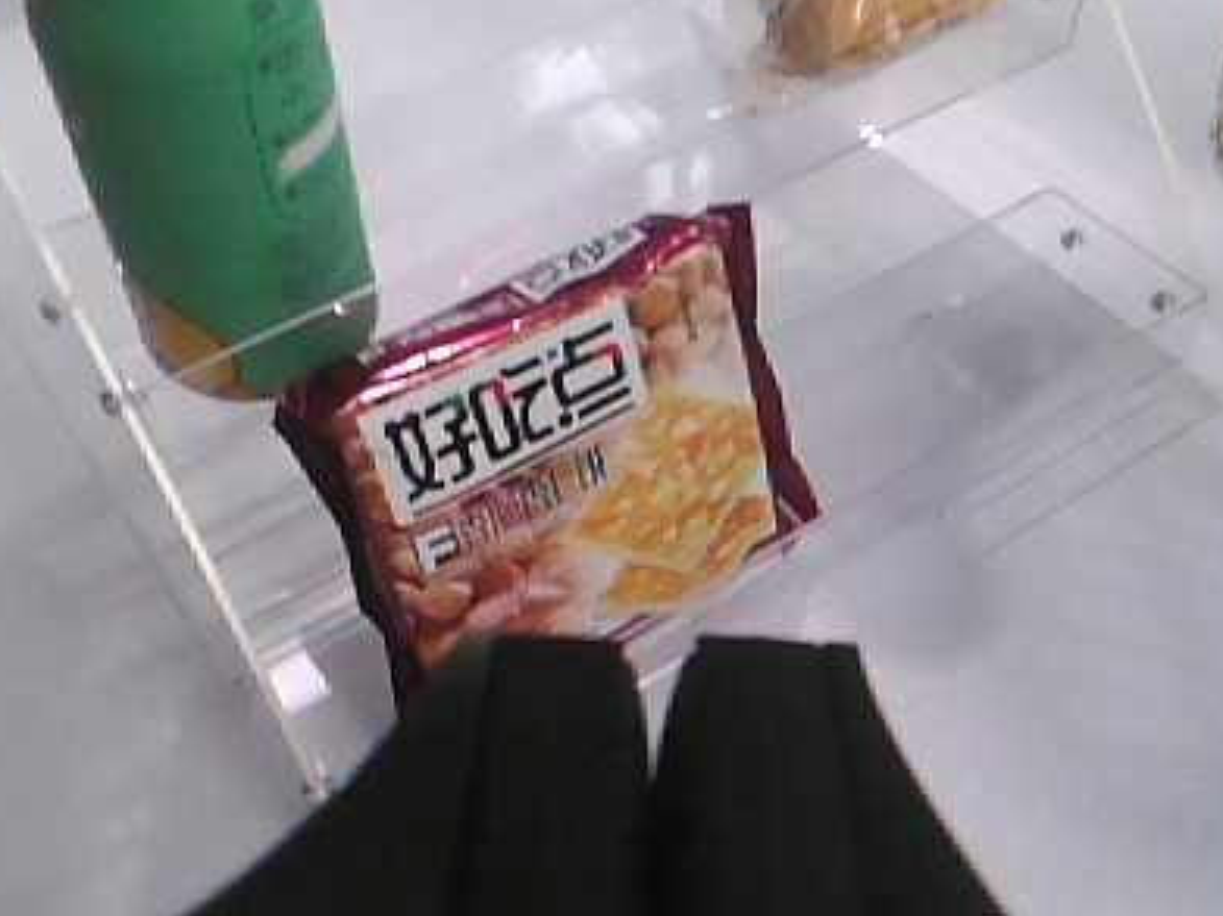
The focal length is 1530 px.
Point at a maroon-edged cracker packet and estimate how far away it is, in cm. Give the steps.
Location: (555, 454)
Edges: (352, 557), (767, 367)
Size in pixels = √((767 - 352)² + (557 - 367)²) = 456 px
Actual size ≈ 13.6 cm
Distance = focal length × actual size / size in pixels = 1530 × 13.6 / 456 = 45.6 cm
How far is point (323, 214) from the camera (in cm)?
39.2
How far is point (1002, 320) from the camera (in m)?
0.583
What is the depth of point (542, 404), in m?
0.410
